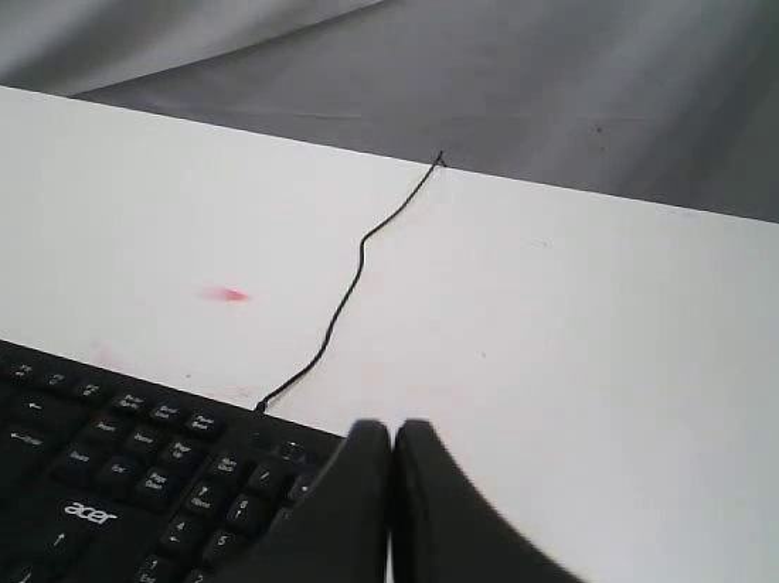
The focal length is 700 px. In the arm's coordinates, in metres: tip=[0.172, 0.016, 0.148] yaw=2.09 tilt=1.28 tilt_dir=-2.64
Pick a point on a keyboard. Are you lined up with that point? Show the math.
Keyboard: pixel (95, 491)
Where the gripper would land if lowered vertically: below the picture
Error right in the picture ≈ -0.110 m
Error up in the picture ≈ 0.116 m
Picture right, in the arm's axes = (cos(yaw), sin(yaw)) = (cos(2.09), sin(2.09)) = (-0.496, 0.868)
Picture up, in the arm's axes = (-sin(yaw), cos(yaw)) = (-0.868, -0.496)
Move = error right * picture right + error up * picture up = -0.110 * (-0.496, 0.868) + 0.116 * (-0.868, -0.496) = (-0.046, -0.153) m
Target = tip + move = (0.172, 0.016) + (-0.046, -0.153) = (0.126, -0.137) m
Distance to move = sqrt((-0.046)^2 + (-0.153)^2) = 0.160 m
Lined up (within 0.02 m)? 0.160 >= 0.02, so no
